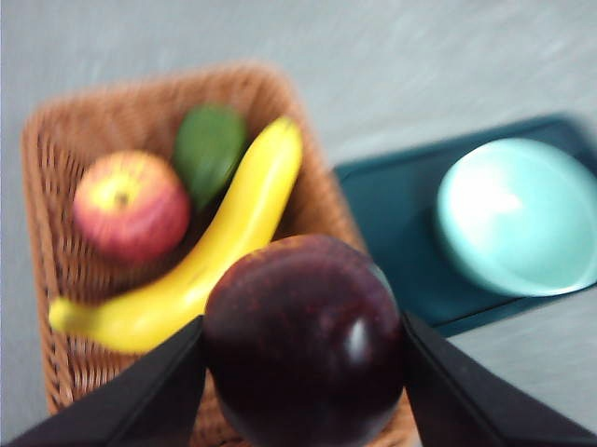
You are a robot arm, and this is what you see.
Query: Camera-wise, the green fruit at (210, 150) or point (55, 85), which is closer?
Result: the green fruit at (210, 150)
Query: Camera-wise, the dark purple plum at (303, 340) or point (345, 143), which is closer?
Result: the dark purple plum at (303, 340)
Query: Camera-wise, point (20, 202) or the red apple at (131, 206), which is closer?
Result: the red apple at (131, 206)
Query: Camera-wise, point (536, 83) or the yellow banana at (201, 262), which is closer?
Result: the yellow banana at (201, 262)
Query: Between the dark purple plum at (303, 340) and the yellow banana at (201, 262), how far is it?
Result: ~19.6cm
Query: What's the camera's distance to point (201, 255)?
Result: ~28.1cm
